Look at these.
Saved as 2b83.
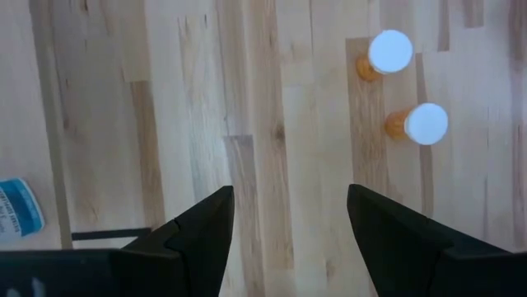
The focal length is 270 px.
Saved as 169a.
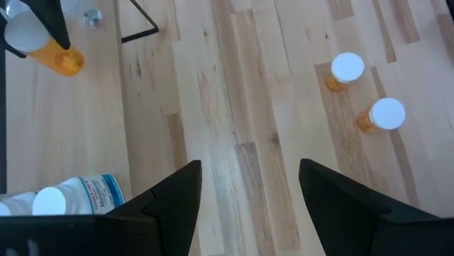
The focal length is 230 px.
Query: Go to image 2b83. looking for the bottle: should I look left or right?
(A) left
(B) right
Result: A
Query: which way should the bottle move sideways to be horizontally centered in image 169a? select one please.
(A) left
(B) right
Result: B
